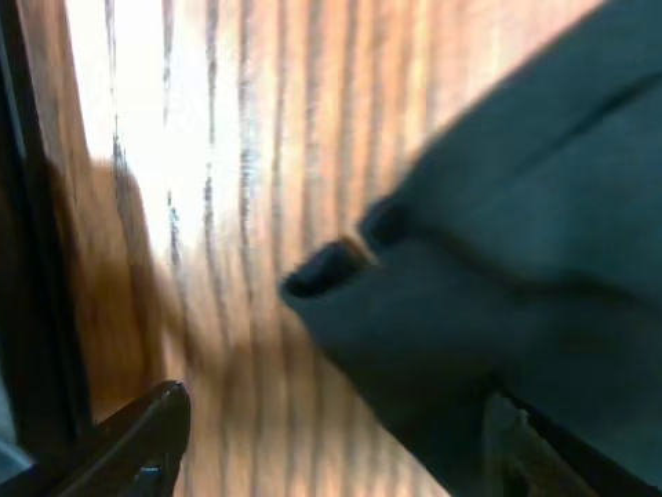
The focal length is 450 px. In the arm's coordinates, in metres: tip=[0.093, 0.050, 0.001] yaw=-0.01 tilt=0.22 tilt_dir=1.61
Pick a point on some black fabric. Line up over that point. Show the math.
Black fabric: at (573, 235)
Spot straight below the gripper: (335, 382)
Offset right in the image ≈ 0.048 m
Offset up in the image ≈ 0.037 m
Image right, in the arm's axes = (cos(yaw), sin(yaw)) = (cos(-0.01), sin(-0.01)) = (1.000, -0.010)
Image up, in the arm's axes = (-sin(yaw), cos(yaw)) = (0.010, 1.000)
Move = offset right × image right + offset up × image up = 0.048 × (1.000, -0.010) + 0.037 × (0.010, 1.000) = (0.048, 0.037) m
Goal = tip + move = (0.093, 0.050) + (0.048, 0.037) = (0.141, 0.087) m
Length of the move = √(0.048² + 0.037²) = 0.061 m
Lined up before the move (within 0.02 m)? 0.061 ≥ 0.02, so no
